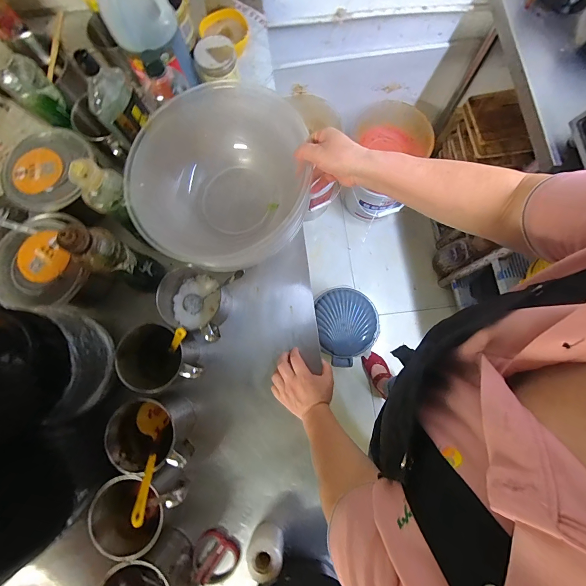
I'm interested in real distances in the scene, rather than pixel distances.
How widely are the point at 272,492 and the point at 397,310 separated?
42.32 inches

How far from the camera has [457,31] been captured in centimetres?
99.7

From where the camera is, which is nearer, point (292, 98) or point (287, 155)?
point (287, 155)

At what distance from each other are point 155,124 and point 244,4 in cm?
52.4

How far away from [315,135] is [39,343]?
19.31 inches

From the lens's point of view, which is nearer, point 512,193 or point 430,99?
point 512,193

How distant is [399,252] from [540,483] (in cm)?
142.0

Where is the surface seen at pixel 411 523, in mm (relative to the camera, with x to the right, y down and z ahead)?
(76, 147, 194)

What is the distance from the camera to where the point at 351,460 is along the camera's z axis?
0.41m

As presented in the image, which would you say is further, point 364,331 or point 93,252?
point 364,331

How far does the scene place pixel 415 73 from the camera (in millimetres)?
1129

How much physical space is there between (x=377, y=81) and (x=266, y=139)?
2.855ft

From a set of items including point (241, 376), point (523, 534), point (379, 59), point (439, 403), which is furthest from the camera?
point (379, 59)

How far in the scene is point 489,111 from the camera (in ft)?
4.29

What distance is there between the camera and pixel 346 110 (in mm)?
1199

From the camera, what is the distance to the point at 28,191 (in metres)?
0.57

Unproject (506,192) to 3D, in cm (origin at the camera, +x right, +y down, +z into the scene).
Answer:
(25.3, -11.9, 35.9)

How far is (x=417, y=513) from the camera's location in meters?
0.20

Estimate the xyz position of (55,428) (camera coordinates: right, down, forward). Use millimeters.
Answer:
(-375, 214, 478)

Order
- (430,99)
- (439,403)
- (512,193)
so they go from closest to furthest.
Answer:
(439,403), (512,193), (430,99)

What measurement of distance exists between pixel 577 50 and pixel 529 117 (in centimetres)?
20.7

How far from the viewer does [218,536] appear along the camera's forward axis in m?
0.54

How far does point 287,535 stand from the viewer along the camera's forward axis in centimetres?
54.3
